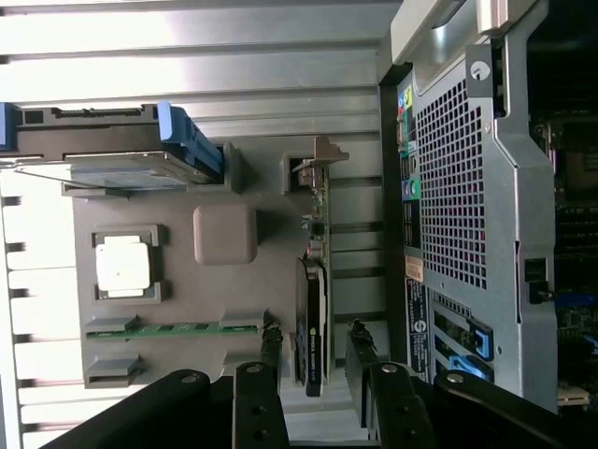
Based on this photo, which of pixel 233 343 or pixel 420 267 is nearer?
pixel 420 267

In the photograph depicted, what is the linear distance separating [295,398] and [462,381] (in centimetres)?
25.6

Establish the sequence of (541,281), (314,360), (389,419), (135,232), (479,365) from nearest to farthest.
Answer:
(389,419), (541,281), (479,365), (314,360), (135,232)

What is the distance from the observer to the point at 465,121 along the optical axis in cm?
19.6

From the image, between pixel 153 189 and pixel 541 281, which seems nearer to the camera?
pixel 541 281

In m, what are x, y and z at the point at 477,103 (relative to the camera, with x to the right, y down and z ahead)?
(0.089, -0.062, 0.181)

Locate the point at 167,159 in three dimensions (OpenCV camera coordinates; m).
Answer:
(-0.062, -0.033, 0.175)

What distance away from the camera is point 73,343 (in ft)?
1.051

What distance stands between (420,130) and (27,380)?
1.278ft

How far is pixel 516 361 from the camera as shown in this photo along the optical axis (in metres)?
0.160

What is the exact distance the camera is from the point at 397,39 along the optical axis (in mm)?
253

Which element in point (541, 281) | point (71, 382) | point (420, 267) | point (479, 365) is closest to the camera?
point (541, 281)

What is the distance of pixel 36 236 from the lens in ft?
1.038

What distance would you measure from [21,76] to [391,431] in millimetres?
391

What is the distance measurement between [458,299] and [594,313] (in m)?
0.193

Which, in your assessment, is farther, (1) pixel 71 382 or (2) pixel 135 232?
(1) pixel 71 382

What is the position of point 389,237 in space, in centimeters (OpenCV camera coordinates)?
(7.6, 0.7, 30.7)

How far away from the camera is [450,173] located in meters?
0.217

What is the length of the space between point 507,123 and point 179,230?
0.250 metres

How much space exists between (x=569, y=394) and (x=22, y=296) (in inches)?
18.64

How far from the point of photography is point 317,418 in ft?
1.071

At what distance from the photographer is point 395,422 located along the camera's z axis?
0.079m

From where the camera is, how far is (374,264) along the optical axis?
1.064 ft
